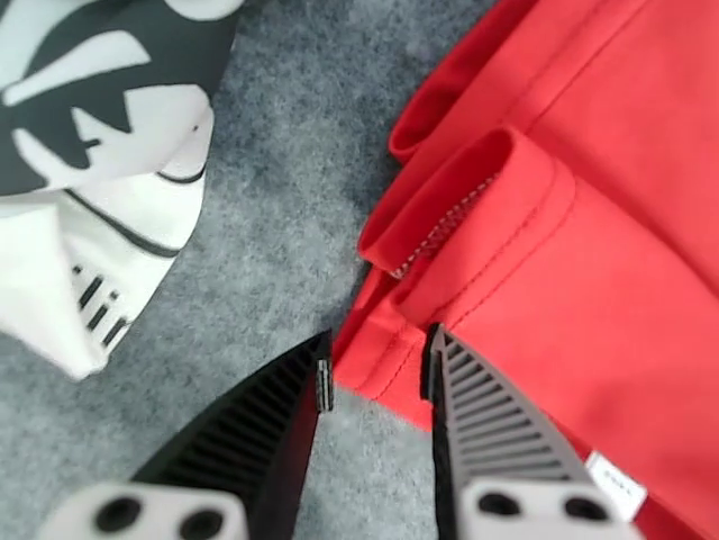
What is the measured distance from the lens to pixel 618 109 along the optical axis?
0.14 meters

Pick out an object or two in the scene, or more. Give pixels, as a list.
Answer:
- red shirt [562, 246]

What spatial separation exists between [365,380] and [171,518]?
96 millimetres

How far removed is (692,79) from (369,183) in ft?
0.29

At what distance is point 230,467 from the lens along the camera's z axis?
85 millimetres

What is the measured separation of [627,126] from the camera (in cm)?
14.0

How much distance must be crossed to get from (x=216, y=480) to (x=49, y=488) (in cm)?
15.0

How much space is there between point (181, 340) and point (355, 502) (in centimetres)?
9.4

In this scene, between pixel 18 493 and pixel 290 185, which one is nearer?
pixel 290 185

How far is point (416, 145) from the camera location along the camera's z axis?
5.35 inches

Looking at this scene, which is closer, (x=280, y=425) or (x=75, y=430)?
(x=280, y=425)

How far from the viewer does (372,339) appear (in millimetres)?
154

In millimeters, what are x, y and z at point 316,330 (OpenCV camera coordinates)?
(-11, 20, 158)

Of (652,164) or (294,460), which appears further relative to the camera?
(652,164)

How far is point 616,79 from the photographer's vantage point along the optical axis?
0.444ft

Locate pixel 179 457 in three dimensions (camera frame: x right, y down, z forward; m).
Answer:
(-0.028, 0.032, 0.085)

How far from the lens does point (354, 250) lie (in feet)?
0.49

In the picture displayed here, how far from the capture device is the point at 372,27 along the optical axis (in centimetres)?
12.2
